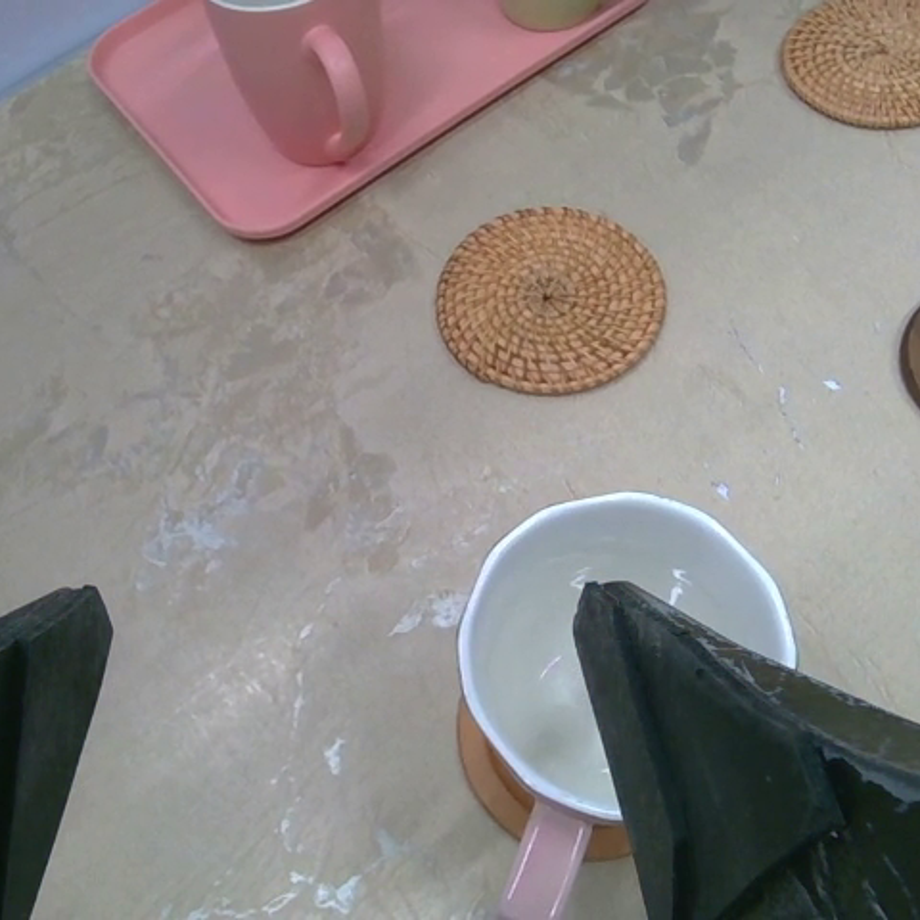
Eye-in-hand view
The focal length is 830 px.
If the woven coaster located at (552, 278) stays put, which way does the cup go to reach it, right or left?
(A) left
(B) right
Answer: B
Tell me whether the cup is left or right of the pink tray located at (462, 56) in the image.
(A) right
(B) left
Answer: B
quick one: in the image, would the woven coaster located at (552, 278) go down or up to get to the cup?
(A) up
(B) down
Answer: A
